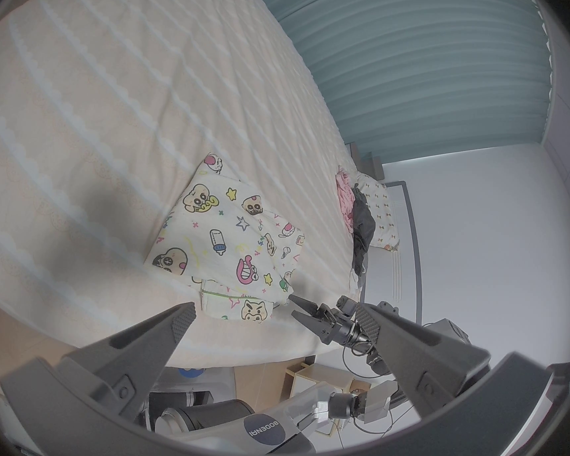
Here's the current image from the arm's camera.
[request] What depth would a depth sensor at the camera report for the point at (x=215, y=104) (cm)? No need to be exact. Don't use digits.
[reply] Twenty-eight centimetres
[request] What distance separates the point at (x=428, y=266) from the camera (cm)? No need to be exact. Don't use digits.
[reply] One hundred eight centimetres
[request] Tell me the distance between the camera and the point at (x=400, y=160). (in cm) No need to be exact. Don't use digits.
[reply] One hundred sixty-six centimetres
